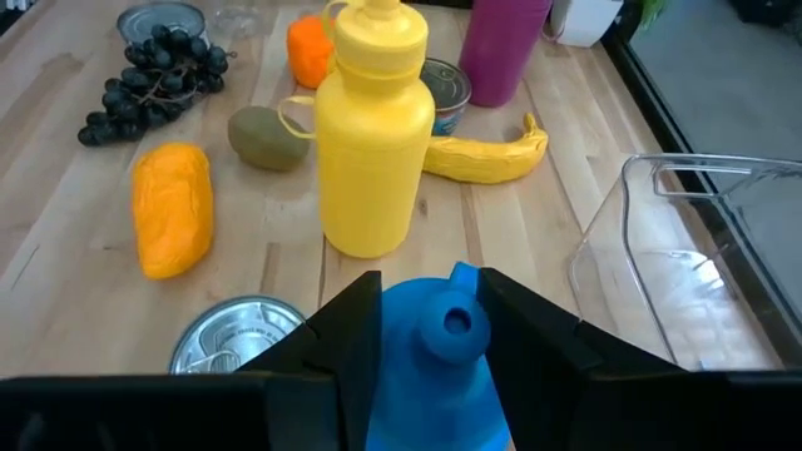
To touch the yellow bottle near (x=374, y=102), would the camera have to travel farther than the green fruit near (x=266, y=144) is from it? no
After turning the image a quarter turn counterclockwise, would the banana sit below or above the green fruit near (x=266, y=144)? above
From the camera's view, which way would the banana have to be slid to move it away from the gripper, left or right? right
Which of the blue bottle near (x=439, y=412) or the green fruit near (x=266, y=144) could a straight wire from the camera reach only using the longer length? the green fruit
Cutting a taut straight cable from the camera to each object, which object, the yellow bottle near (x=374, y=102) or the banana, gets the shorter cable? the yellow bottle
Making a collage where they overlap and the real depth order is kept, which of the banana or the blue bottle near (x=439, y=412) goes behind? the banana
